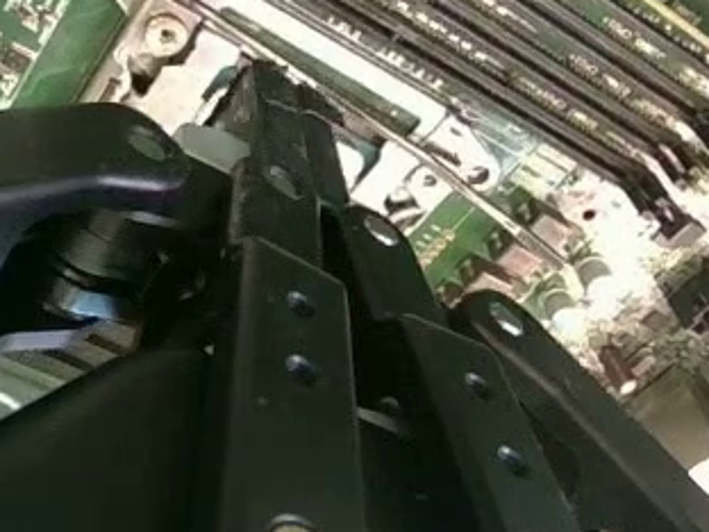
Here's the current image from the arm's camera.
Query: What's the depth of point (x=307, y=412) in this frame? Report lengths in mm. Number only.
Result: 80
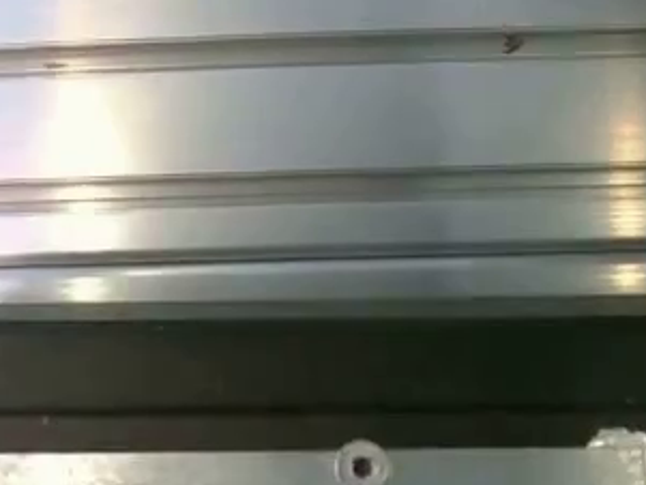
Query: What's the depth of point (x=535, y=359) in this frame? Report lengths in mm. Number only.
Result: 76
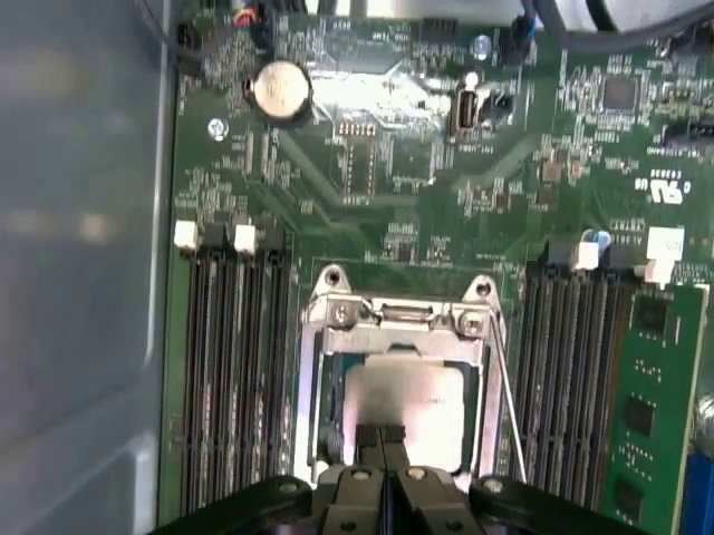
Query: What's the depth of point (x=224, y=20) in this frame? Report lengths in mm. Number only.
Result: 161
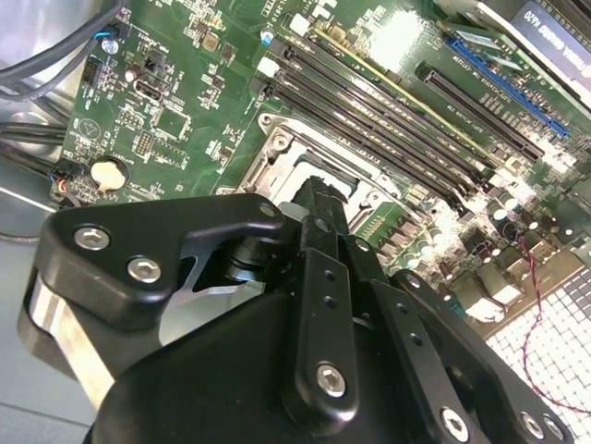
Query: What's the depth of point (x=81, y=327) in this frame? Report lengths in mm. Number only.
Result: 64
